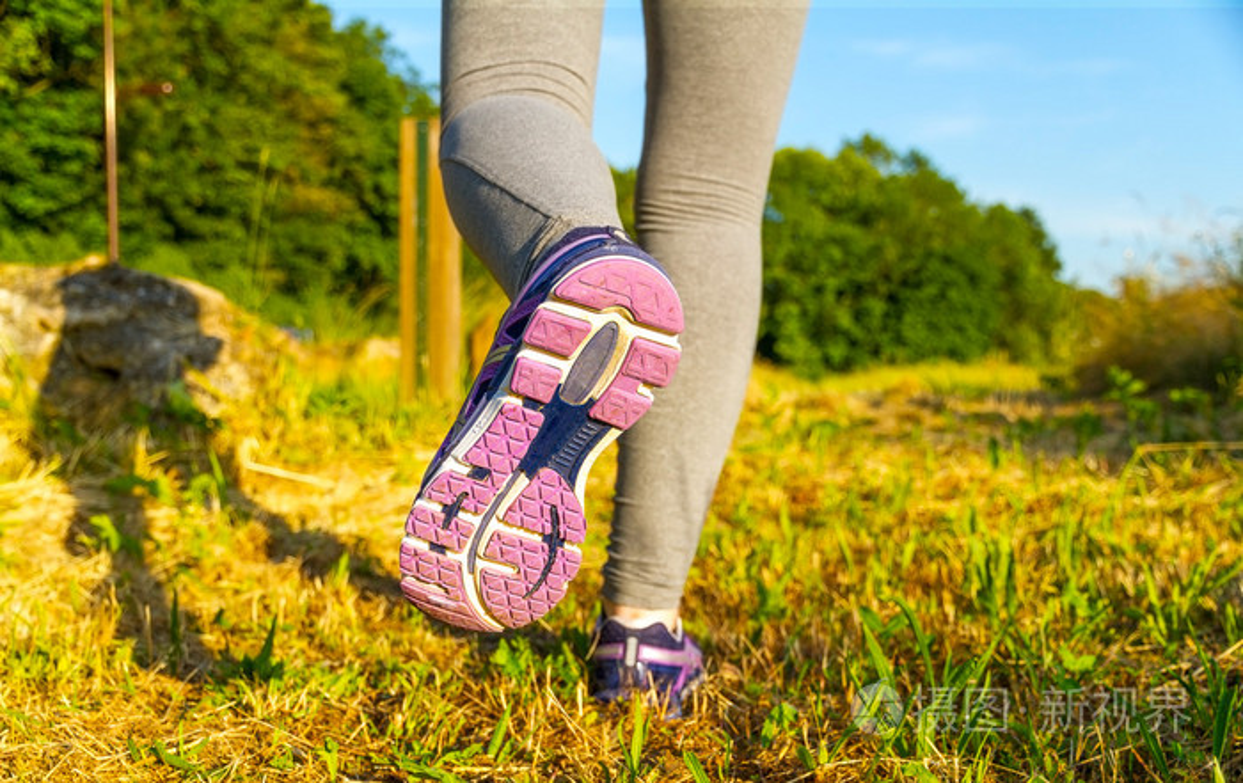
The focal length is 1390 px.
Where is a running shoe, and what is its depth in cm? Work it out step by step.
Pixel: (540, 432)
Edges: (448, 620), (633, 244)
Span in pixels = √((633 − 448)² + (620 − 244)²) = 419 px
True span ≈ 25.0 cm
Depth = focal length × true span ÷ span in pixels = 1390 × 25.0 ÷ 419 = 82.9 cm
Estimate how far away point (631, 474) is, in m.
1.02
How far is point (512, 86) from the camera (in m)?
0.91
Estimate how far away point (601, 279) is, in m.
0.80
